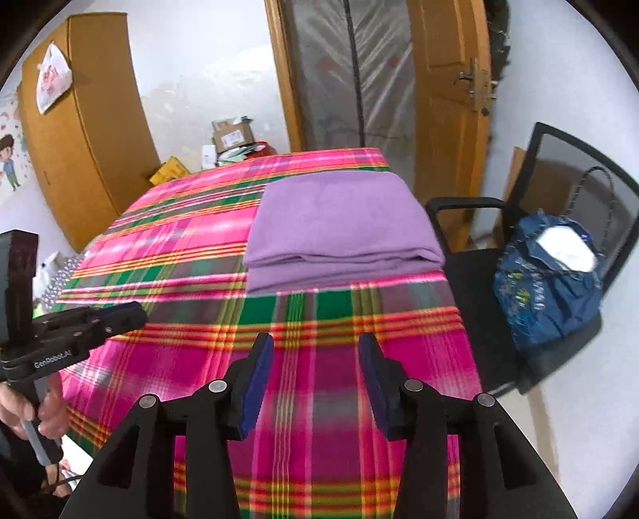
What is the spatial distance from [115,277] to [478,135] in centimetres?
97.7

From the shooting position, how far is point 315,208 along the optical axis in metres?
0.294

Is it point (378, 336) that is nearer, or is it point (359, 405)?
point (359, 405)

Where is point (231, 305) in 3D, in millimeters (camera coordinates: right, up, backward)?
(-96, -34, -260)

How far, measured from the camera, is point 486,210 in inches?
35.76

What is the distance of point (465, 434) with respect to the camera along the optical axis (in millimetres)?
60

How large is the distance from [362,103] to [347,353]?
5.516 feet

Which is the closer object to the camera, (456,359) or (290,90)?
(456,359)

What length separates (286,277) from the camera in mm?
259

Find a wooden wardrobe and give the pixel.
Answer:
(80, 132)

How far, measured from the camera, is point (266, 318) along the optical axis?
242 mm

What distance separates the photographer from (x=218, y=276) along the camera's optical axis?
0.298 meters

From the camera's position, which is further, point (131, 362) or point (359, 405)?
point (131, 362)

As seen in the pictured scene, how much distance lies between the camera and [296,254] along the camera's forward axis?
0.837 feet

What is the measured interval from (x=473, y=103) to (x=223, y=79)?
4.234ft

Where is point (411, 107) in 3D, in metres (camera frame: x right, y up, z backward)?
(0.634, 1.140, -1.316)

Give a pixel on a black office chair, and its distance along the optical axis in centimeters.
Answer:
(474, 283), 58.7 centimeters

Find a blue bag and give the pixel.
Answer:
[547, 291]

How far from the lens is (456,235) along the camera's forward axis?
0.852 m

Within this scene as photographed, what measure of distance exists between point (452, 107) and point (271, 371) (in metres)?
1.041
